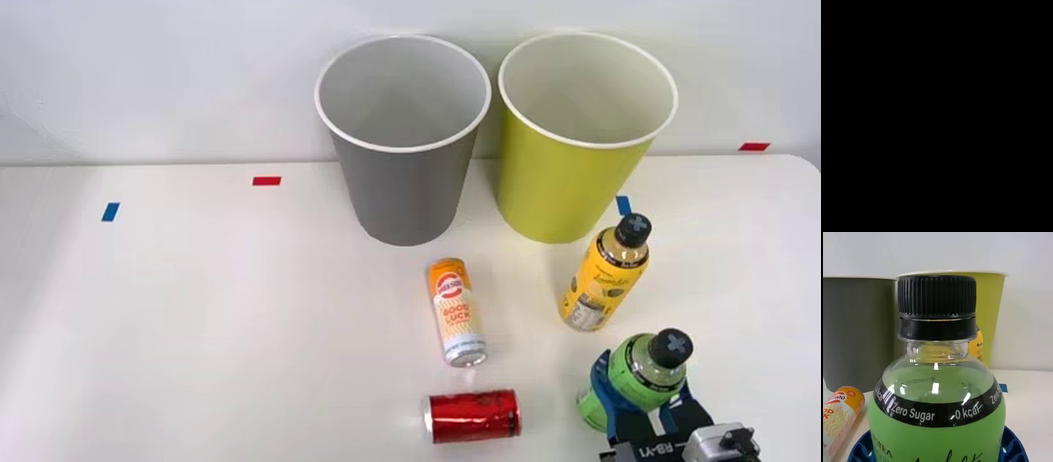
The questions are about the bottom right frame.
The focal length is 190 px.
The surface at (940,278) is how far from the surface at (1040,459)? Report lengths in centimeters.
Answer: 25.9 cm.
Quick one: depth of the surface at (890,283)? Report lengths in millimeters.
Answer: 379 mm.
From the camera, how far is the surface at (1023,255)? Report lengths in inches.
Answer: 16.1 in.
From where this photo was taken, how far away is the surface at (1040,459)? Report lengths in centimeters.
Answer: 22.7 cm.
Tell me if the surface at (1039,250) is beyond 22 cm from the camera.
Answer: Yes.
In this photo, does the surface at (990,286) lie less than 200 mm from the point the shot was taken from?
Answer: No.
